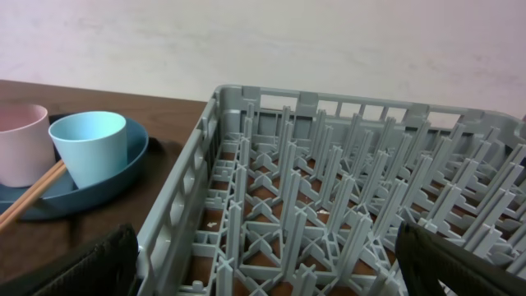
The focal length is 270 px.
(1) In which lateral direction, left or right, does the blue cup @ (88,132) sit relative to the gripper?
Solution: For the blue cup @ (88,132), it's left.
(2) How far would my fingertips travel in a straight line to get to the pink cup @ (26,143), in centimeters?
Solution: 32.7 centimeters from the fingertips.
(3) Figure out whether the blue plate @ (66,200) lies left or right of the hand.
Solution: The blue plate @ (66,200)? left.
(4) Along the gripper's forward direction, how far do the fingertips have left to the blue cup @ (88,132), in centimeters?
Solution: 23.2 centimeters or so.
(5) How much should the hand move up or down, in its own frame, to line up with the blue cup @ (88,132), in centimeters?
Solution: The up/down offset of the blue cup @ (88,132) from the tool axis, in gripper coordinates, is 4.9 centimeters down.
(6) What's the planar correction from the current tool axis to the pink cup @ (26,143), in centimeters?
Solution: Aligning the claw with the pink cup @ (26,143) in the gripper's frame takes 26.0 centimeters to the left and 4.7 centimeters down.
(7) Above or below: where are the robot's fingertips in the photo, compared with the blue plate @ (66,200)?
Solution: In the photo, the robot's fingertips are below the blue plate @ (66,200).
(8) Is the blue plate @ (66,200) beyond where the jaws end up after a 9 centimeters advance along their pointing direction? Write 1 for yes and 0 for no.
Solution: 1
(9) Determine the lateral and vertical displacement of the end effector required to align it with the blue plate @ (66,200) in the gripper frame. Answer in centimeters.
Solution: Go 19.7 centimeters to the left and 8.9 centimeters down.
